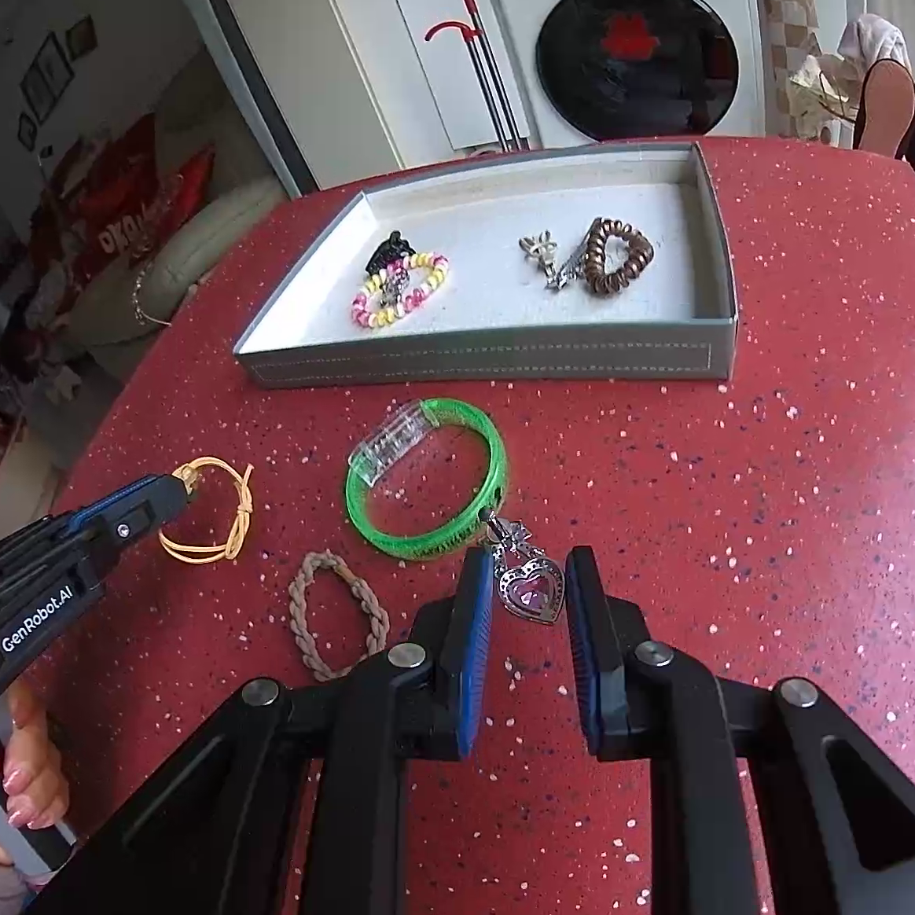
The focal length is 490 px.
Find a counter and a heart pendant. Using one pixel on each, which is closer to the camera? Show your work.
Counter: pixel (815, 455), depth ≈ 17.4 cm
Heart pendant: pixel (531, 588), depth ≈ 12.7 cm
Compare the depths: 12.7 < 17.4
Answer: heart pendant
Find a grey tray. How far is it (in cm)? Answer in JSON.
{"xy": [491, 365], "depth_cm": 23.0}
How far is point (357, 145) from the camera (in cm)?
94.5
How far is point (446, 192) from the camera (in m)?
0.365
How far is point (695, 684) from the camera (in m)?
0.065
